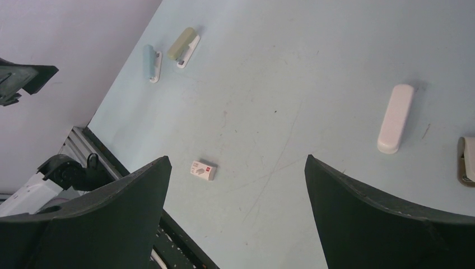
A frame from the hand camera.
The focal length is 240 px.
What lateral correction lines the TCP up with the small white box at 203,170, in inches?
Answer:
3.0 inches to the left
Robot, how far forward along the gripper's axis is the small white box at 203,170 from your fingertips, in inches?
Answer:
approximately 7.3 inches
